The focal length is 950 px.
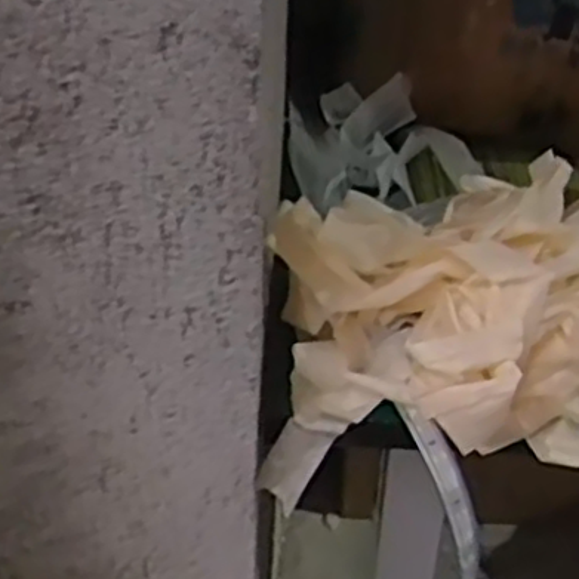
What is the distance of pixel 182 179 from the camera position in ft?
1.195

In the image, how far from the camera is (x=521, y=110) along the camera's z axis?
0.675 meters

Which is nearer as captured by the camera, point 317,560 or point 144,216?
point 144,216

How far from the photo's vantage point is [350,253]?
1.434 ft

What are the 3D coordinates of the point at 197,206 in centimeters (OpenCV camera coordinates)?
(-3.5, -3.2, 37.1)

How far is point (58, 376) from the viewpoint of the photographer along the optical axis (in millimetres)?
414

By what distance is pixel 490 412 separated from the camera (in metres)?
0.407

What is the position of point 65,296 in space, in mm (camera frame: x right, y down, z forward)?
(-89, 3, 393)

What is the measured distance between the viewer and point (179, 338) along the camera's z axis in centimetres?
40.3

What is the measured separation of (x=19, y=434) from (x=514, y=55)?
0.416m

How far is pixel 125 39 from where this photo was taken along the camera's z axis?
33.5cm

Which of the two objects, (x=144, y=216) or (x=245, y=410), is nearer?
(x=144, y=216)

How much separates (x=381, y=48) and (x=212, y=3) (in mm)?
364

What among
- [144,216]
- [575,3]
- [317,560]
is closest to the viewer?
[144,216]

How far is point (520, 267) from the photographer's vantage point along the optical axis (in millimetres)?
427

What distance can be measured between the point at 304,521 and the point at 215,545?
891 millimetres

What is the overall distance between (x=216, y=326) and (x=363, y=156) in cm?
28.5

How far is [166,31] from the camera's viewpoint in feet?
1.095

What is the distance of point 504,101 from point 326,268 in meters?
0.292

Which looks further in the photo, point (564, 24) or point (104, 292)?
point (564, 24)

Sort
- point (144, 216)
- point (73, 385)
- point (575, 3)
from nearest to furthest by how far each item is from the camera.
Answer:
point (144, 216), point (73, 385), point (575, 3)

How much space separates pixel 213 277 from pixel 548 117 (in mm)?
383

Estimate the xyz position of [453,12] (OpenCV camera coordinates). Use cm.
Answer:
(11.3, -19.1, 64.8)
